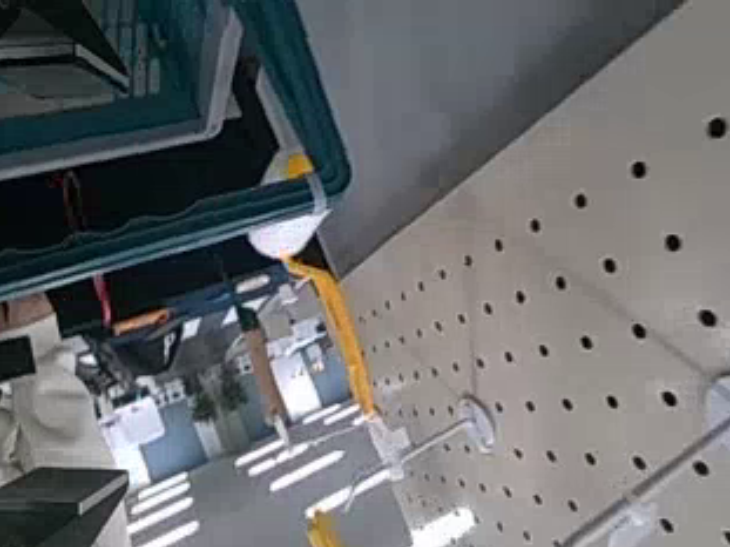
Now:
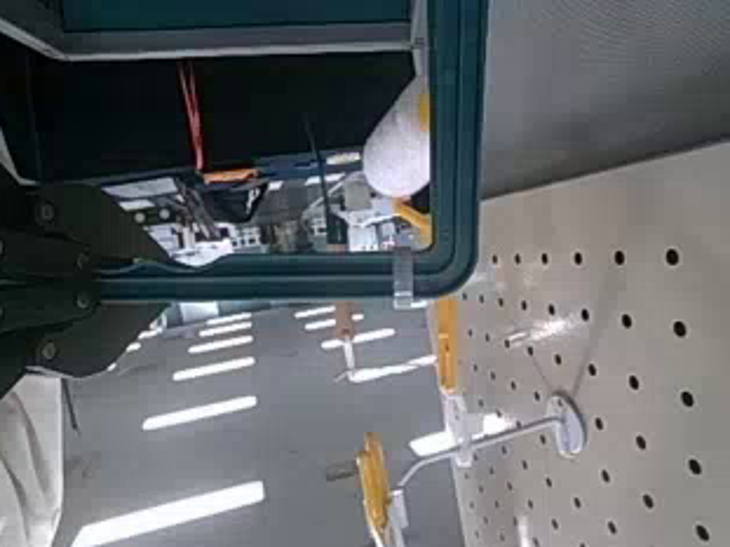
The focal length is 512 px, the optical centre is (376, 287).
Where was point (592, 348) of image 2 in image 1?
[474, 344]
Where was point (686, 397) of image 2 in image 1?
[543, 349]
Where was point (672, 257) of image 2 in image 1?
[498, 245]
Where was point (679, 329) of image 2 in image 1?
[520, 297]
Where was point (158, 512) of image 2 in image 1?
out of view
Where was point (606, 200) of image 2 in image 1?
[447, 221]
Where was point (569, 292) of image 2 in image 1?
[445, 305]
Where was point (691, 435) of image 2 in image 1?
[556, 379]
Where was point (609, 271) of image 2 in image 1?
[464, 274]
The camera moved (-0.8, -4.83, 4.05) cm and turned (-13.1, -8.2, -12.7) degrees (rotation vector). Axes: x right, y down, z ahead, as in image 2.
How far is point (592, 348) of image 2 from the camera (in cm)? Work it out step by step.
Match in image 1: (474, 344)
Lens distortion: small
Without the rotation = (474, 344) rotated by (13.1, 8.2, 12.7) degrees = (549, 256)
Parallax in y = 256 - 348 = -92 px
Pixels from centre = 256 - 287 = -31 px
Depth = (focal length × move down - pixels from centre × move ahead) / parallax = (512 × (-4.83) - (-31) × 4.05) / (-92) = (-2472.96 - (-125.55)) / (-92) = -2347.41 / (-92) = 25.5 cm
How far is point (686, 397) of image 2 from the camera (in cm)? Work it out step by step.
Match in image 1: (543, 349)
Lens distortion: small
Without the rotation = (543, 349) rotated by (13.1, 8.2, 12.7) degrees = (620, 278)
Parallax in y = 278 - 397 = -119 px
Pixels from centre = 278 - 287 = -9 px
Depth = (focal length × move down - pixels from centre × move ahead) / parallax = (512 × (-4.83) - (-9) × 4.05) / (-119) = (-2472.96 - (-36.45)) / (-119) = -2436.51 / (-119) = 20.5 cm
